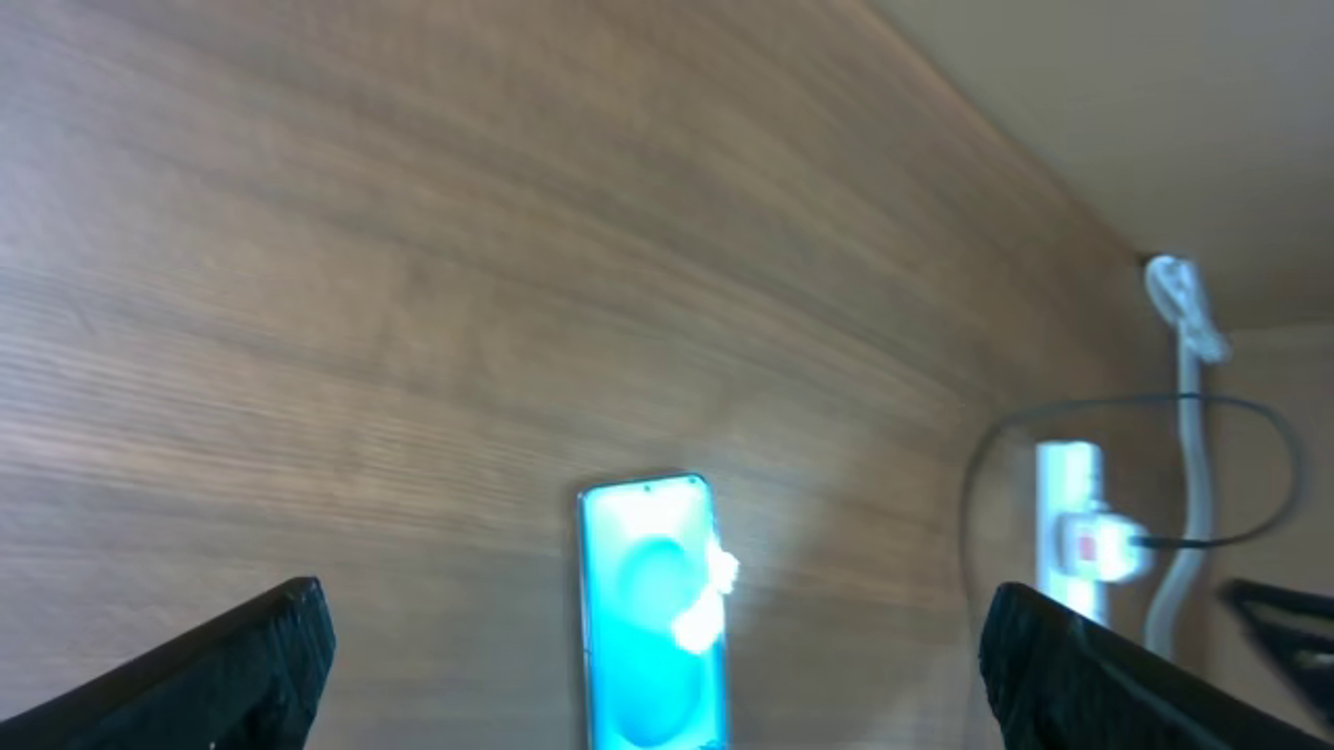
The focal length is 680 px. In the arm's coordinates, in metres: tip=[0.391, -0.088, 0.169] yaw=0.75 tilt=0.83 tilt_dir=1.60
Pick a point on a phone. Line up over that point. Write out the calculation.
Phone: pixel (655, 563)
Spot straight below the gripper: (364, 519)
Gap right in the image ≈ 0.123 m
Gap up in the image ≈ -0.023 m
Image right, in the arm's axes = (cos(yaw), sin(yaw)) = (cos(0.75), sin(0.75)) = (0.732, 0.682)
Image up, in the arm's axes = (-sin(yaw), cos(yaw)) = (-0.682, 0.732)
Move = gap right × image right + gap up × image up = 0.123 × (0.732, 0.682) + (-0.023) × (-0.682, 0.732) = (0.106, 0.067) m
Goal = tip + move = (0.391, -0.088) + (0.106, 0.067) = (0.497, -0.021) m
Distance to move = √(0.106² + 0.067²) = 0.125 m
Lined up before moving (within 0.02 m)? 0.125 ≥ 0.02, so no
